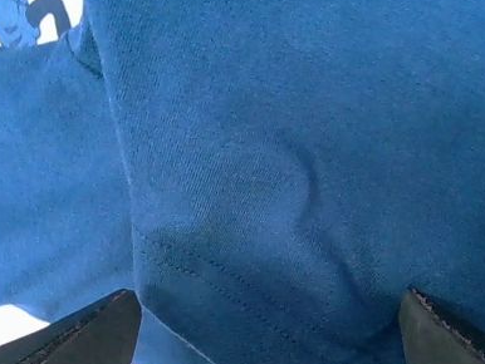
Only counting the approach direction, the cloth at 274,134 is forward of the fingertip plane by 2.3 cm.
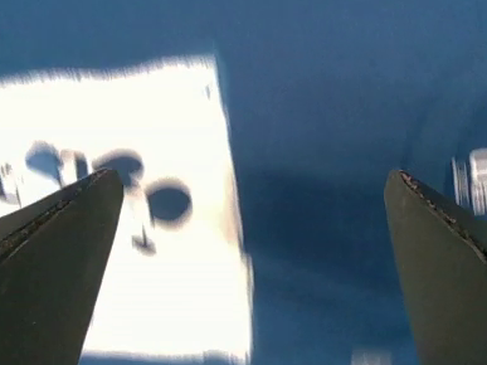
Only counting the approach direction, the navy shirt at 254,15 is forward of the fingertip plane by 11.7 cm.
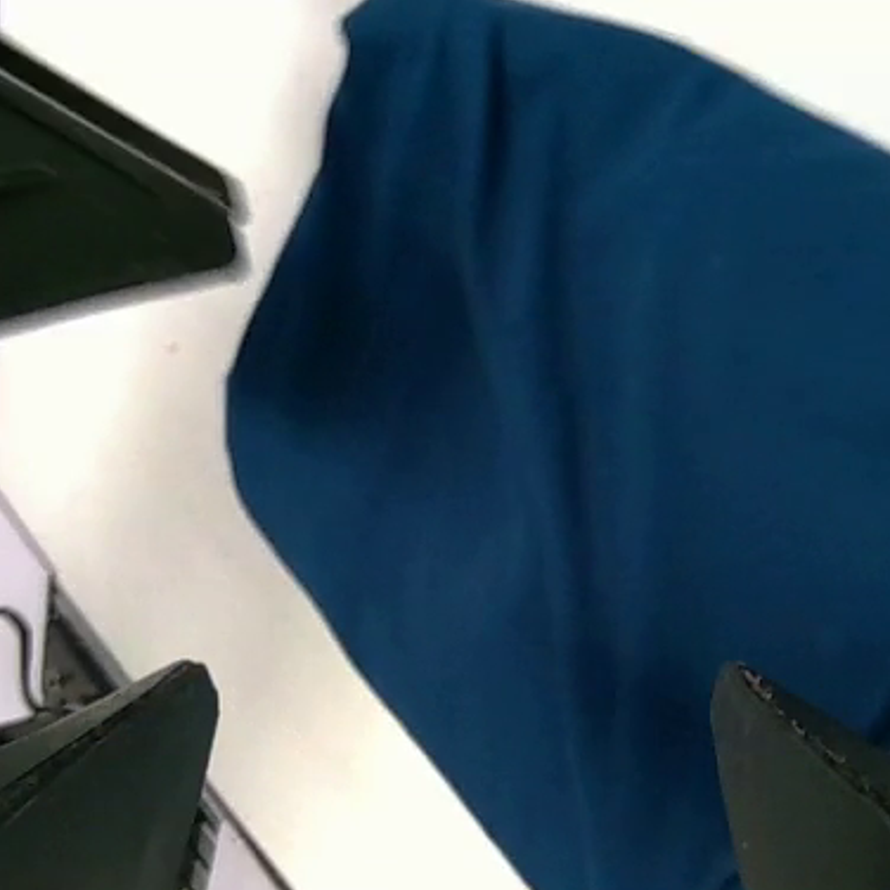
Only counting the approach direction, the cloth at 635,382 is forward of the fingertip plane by 11.9 cm.
